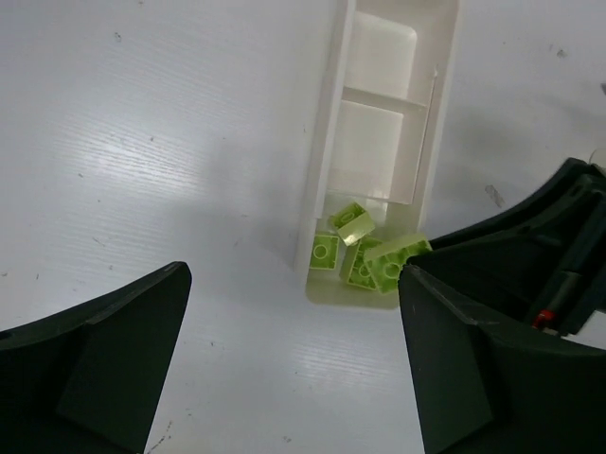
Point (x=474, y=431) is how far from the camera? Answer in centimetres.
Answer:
7.9 centimetres
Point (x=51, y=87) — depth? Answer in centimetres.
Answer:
29.2 centimetres
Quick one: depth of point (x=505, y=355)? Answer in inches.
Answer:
2.6 inches
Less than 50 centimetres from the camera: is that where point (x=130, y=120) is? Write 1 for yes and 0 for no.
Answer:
1
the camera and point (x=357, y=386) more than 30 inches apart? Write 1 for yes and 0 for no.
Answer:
0
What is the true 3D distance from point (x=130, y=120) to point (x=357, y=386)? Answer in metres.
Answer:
0.337 metres
